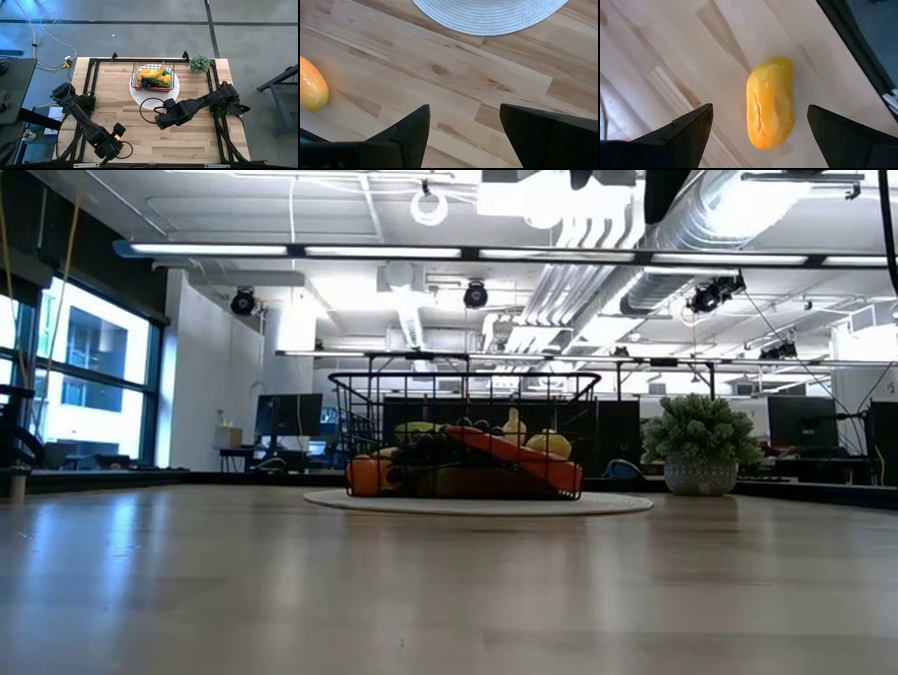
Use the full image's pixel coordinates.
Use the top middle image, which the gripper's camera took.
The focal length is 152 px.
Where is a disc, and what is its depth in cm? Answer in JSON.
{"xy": [491, 13], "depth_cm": 27.5}
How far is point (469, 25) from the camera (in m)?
0.282
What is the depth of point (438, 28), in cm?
29.1
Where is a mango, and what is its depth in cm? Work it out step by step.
Pixel: (311, 89)
Edges: (314, 65), (314, 111)
Span in pixels = 111 - 65 = 46 px
Physical span ≈ 9.3 cm
Distance from the camera = focal length · physical span / span in pixels = 152 · 9.3 / 46 = 30.7 cm
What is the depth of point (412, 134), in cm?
7.0
